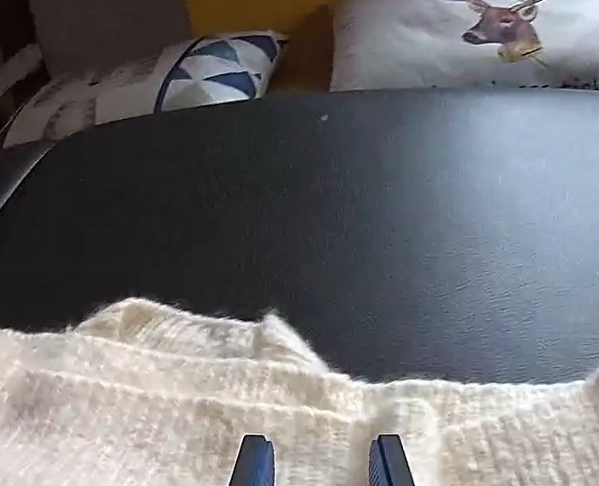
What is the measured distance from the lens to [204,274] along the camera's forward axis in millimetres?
280

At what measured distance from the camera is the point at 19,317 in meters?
0.292

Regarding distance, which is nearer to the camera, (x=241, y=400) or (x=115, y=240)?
(x=241, y=400)

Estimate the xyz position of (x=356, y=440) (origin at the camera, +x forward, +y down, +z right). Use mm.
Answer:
(168, 66, 19)

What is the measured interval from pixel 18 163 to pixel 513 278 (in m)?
0.458

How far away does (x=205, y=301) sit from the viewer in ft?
0.867

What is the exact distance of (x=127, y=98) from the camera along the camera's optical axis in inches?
29.09

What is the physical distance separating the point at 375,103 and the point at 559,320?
0.227 meters

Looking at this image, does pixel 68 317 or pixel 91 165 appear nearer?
pixel 68 317

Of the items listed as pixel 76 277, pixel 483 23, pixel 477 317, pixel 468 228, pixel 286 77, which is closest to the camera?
pixel 477 317

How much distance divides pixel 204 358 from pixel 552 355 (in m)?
0.146

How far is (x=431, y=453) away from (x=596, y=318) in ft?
0.351

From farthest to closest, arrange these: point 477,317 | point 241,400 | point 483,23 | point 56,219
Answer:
1. point 483,23
2. point 56,219
3. point 477,317
4. point 241,400

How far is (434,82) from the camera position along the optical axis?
0.634 m

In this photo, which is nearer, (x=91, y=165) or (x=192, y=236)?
(x=192, y=236)

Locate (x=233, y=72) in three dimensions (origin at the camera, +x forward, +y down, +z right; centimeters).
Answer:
(76.1, -25.9, -10.0)

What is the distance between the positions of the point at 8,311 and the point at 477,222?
28.7 cm

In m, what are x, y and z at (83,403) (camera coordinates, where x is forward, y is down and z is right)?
(0.203, 0.066, -0.093)

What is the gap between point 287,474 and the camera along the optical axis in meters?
0.163

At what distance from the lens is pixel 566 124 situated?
0.317 m

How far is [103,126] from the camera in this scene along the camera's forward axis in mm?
469

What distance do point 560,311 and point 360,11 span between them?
0.648 m

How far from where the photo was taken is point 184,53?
31.03 inches
